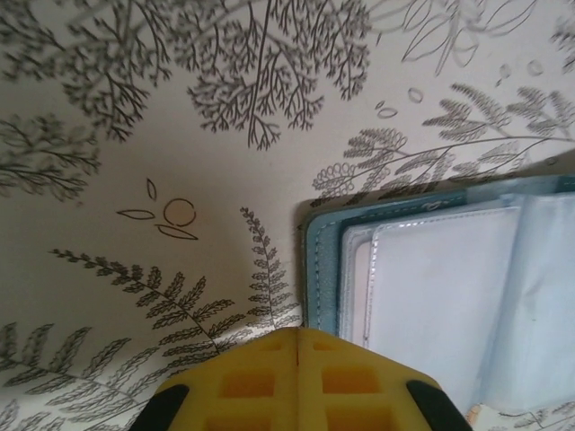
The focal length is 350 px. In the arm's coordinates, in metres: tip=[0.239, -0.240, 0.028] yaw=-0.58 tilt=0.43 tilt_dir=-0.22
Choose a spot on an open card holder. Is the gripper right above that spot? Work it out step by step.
Open card holder: pixel (316, 269)
Going straight down, the gripper lands at: (279, 317)
Gap right in the picture ≈ 0.010 m
Gap up in the picture ≈ 0.015 m
Picture right, in the arm's axes = (cos(yaw), sin(yaw)) = (cos(-0.58), sin(-0.58)) = (0.836, -0.548)
Picture up, in the arm's axes = (-sin(yaw), cos(yaw)) = (0.548, 0.836)
Move = gap right × picture right + gap up × picture up = 0.010 × (0.836, -0.548) + 0.015 × (0.548, 0.836) = (0.017, 0.007) m
New position = tip + move = (0.239, -0.240) + (0.017, 0.007) = (0.256, -0.233) m
Length of the move = √(0.017² + 0.007²) = 0.018 m
Lined up (within 0.02 m)? 0.018 < 0.02, so yes
